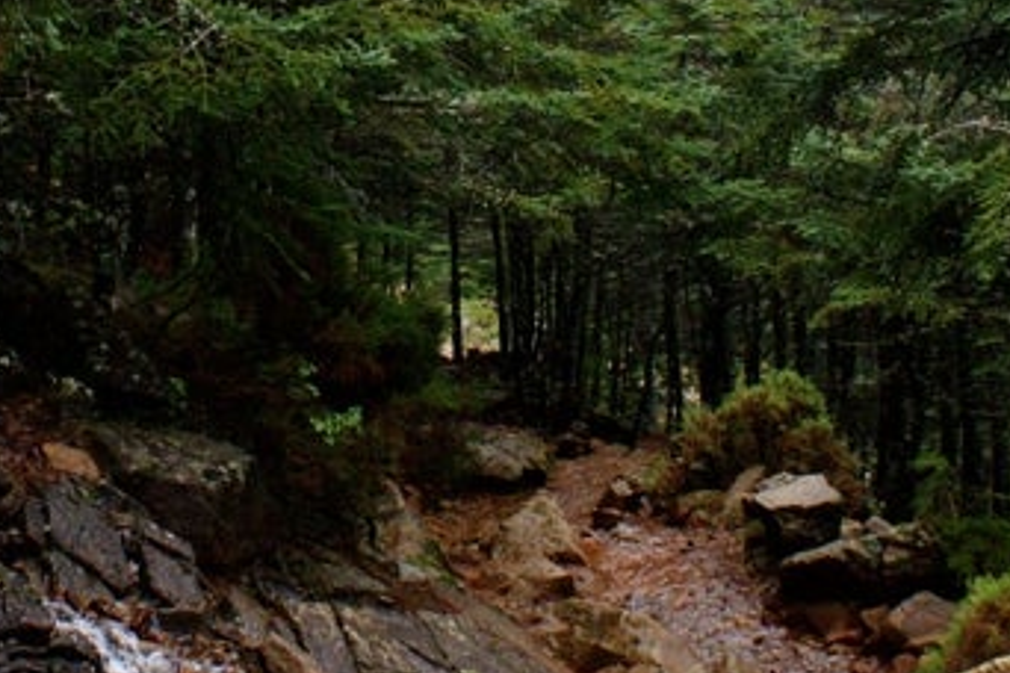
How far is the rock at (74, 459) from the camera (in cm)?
589.1
